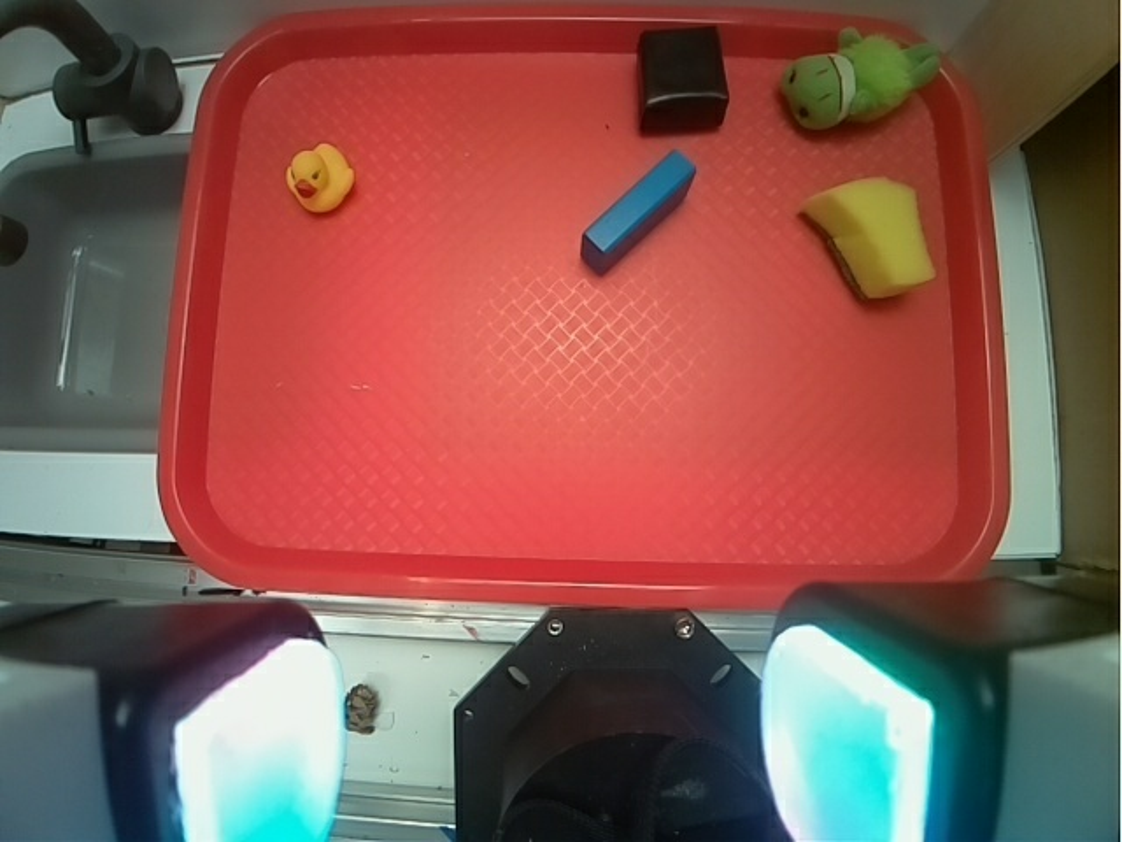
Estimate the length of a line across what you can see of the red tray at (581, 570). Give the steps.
Real size: about 41.3 cm
Opposite edges: (175, 290), (999, 319)
Size in pixels = sqrt((999 - 175)^2 + (319 - 290)^2) = 825 px
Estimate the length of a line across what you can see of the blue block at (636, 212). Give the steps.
Real size: about 6.7 cm
Opposite edges: (584, 261), (692, 161)
Size in pixels = sqrt((692 - 584)^2 + (261 - 161)^2) = 147 px
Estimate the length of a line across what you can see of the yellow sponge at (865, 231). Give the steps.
Real size: about 5.6 cm
Opposite edges: (853, 180), (882, 298)
Size in pixels = sqrt((882 - 853)^2 + (298 - 180)^2) = 122 px
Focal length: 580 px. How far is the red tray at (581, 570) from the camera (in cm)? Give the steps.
Distance = focal length * real size / size in pixels = 580 * 41.3 / 825 = 29.0 cm
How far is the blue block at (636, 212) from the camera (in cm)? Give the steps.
Distance = focal length * real size / size in pixels = 580 * 6.7 / 147 = 26.4 cm
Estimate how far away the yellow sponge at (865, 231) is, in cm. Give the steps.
Distance = focal length * real size / size in pixels = 580 * 5.6 / 122 = 26.6 cm
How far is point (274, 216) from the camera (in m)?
0.302
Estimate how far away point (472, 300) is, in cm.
29.2
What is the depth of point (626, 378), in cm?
28.4
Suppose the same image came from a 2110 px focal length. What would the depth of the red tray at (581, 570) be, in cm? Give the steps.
Distance = focal length * real size / size in pixels = 2110 * 41.3 / 825 = 105.6 cm
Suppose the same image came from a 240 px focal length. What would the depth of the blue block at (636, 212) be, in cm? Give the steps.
Distance = focal length * real size / size in pixels = 240 * 6.7 / 147 = 10.9 cm
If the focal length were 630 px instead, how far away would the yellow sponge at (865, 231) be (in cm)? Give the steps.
Distance = focal length * real size / size in pixels = 630 * 5.6 / 122 = 28.9 cm
